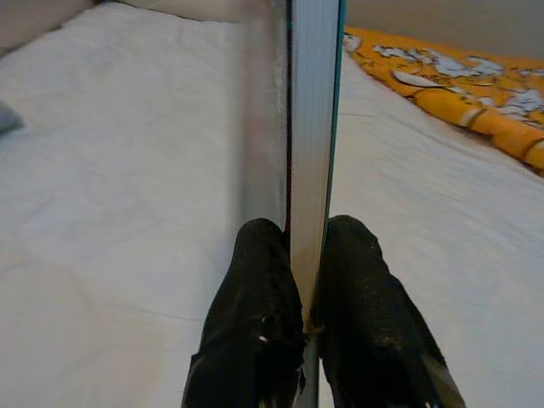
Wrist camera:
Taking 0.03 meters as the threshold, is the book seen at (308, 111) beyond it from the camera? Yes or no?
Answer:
yes
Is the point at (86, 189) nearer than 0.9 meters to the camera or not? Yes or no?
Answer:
yes
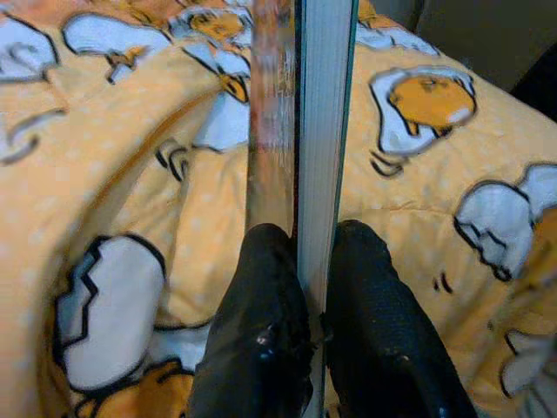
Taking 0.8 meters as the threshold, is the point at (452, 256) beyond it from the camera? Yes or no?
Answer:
no
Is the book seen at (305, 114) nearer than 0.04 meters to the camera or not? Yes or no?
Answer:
no
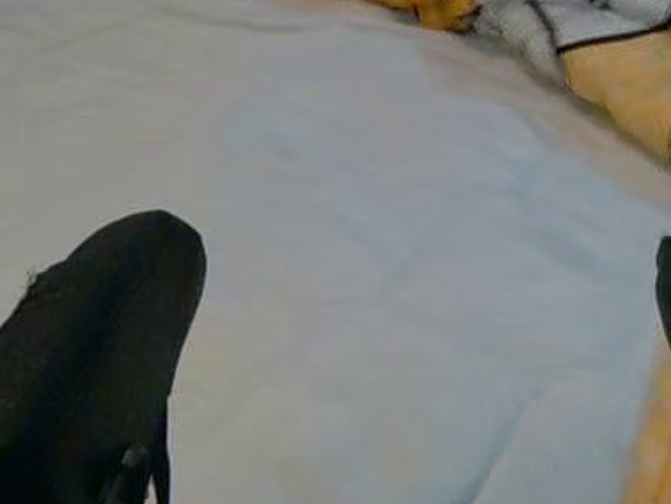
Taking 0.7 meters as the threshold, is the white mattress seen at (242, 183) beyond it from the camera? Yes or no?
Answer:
no
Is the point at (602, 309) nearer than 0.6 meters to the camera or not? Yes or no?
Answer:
yes
